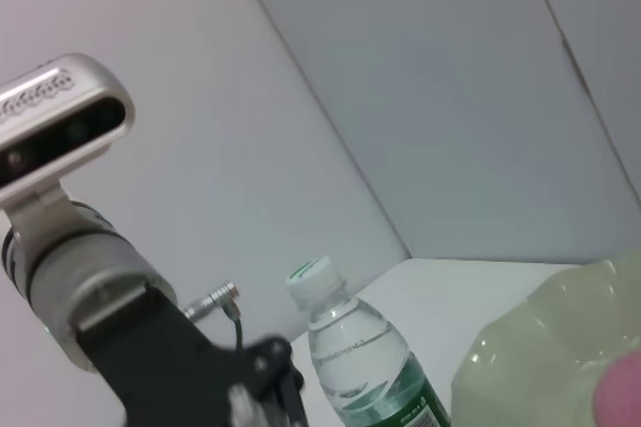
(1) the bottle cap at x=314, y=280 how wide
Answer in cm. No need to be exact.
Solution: I'd estimate 3 cm.
